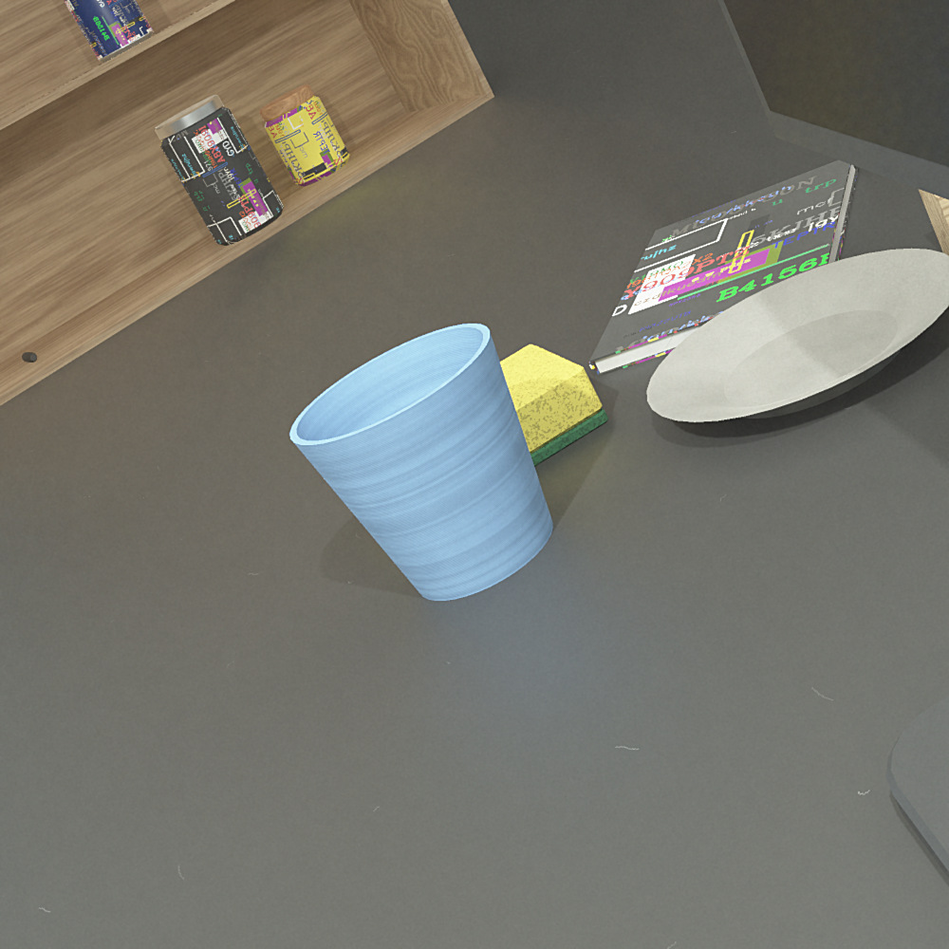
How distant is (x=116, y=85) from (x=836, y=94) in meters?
1.484

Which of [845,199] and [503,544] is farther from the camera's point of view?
[845,199]

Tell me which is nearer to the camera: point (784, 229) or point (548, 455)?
point (548, 455)

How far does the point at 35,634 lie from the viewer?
0.830m

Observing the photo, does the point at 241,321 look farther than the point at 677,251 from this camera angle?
Yes

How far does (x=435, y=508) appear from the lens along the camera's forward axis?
58.5 cm

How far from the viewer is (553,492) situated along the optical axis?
0.659 m

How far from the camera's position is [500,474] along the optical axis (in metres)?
0.592

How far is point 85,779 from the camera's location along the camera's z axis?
2.065 feet

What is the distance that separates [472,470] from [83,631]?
30.9 centimetres

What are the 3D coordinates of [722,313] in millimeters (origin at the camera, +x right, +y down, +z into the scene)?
(116, -75, 702)

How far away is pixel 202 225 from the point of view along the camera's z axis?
1.826 meters

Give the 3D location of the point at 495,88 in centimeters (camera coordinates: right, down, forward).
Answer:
(2.6, -46.6, 180.9)

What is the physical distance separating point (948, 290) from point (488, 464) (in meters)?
0.199

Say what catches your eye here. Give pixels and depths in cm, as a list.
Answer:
- plate (803, 338): 66.5 cm
- book (726, 262): 78.9 cm

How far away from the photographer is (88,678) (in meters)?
0.732

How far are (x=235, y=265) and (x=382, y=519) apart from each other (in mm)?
1047

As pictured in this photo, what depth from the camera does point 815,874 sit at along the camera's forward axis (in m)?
0.372
